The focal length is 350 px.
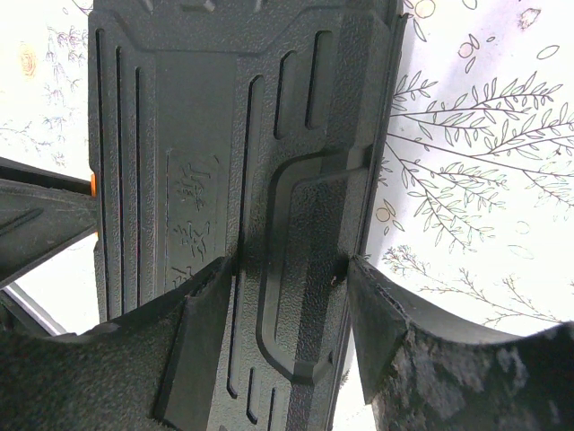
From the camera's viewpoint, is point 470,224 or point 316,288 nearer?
point 316,288

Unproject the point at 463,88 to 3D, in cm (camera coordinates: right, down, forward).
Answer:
(7.7, -5.8, 15.5)

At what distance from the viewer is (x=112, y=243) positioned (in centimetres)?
18.4

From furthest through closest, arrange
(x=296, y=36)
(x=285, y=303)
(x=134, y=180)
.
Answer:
(x=134, y=180)
(x=285, y=303)
(x=296, y=36)

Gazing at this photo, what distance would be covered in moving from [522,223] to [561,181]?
2.2cm

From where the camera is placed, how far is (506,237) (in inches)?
6.28

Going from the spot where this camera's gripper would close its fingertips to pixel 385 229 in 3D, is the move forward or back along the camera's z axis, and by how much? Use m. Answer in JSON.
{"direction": "forward", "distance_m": 0.035}

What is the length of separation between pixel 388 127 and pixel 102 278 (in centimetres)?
17.4

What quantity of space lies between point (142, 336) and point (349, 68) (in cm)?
9.6

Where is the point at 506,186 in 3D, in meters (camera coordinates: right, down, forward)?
(0.097, -0.015, 0.155)

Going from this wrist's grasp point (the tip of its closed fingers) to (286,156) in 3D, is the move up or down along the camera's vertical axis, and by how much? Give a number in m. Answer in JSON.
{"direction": "up", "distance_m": 0.041}

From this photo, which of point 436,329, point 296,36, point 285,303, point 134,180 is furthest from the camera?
point 134,180

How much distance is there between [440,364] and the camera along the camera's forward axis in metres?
0.056

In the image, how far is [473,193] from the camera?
162 millimetres

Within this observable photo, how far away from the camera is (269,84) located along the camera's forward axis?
124 millimetres

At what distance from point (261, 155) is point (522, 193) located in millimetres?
116

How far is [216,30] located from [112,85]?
0.204ft

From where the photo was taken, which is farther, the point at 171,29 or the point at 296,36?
the point at 171,29

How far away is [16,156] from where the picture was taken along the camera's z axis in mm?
326

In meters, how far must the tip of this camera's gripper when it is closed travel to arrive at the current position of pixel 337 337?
0.038

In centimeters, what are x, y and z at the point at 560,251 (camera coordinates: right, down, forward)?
(11.8, 1.4, 15.2)

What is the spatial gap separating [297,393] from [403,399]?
8.4 cm

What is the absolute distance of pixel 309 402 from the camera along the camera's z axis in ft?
0.487

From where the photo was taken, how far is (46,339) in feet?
0.138

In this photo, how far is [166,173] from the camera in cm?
15.5

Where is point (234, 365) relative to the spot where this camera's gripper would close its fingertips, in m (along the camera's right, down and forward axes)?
(-0.025, 0.048, 0.010)
